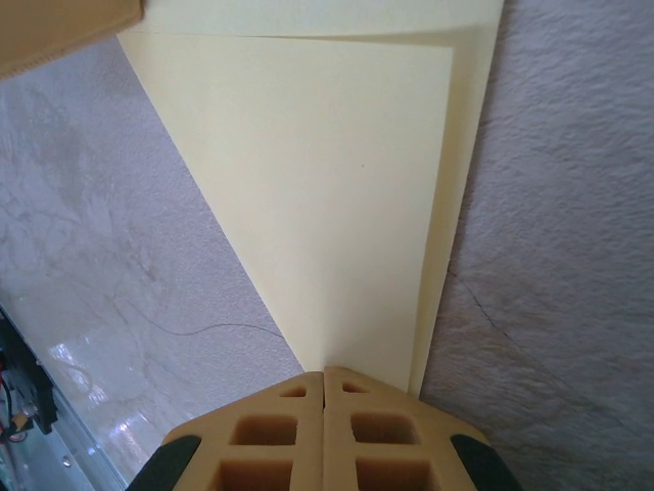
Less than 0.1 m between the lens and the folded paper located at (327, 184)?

yep

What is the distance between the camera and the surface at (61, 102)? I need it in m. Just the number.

0.139

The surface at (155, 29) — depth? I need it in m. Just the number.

0.093

